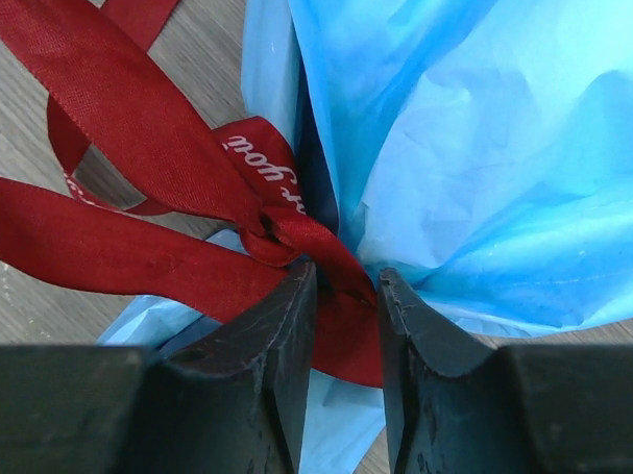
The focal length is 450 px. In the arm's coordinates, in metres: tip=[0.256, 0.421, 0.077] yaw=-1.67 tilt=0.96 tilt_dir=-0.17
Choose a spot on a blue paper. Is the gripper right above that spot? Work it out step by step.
Blue paper: at (555, 119)
Where the gripper would land: (344, 276)
Offset right in the image ≈ 0.058 m
Offset up in the image ≈ 0.046 m
Image right, in the arm's axes = (cos(yaw), sin(yaw)) = (cos(-1.67), sin(-1.67)) = (-0.099, -0.995)
Image up, in the arm's axes = (-sin(yaw), cos(yaw)) = (0.995, -0.099)
Move = offset right × image right + offset up × image up = 0.058 × (-0.099, -0.995) + 0.046 × (0.995, -0.099) = (0.040, -0.062) m
Goal = tip + move = (0.256, 0.421) + (0.040, -0.062) = (0.296, 0.359) m
Distance to move = √(0.040² + (-0.062)²) = 0.074 m
Lined up (within 0.02 m)? 0.074 ≥ 0.02, so no
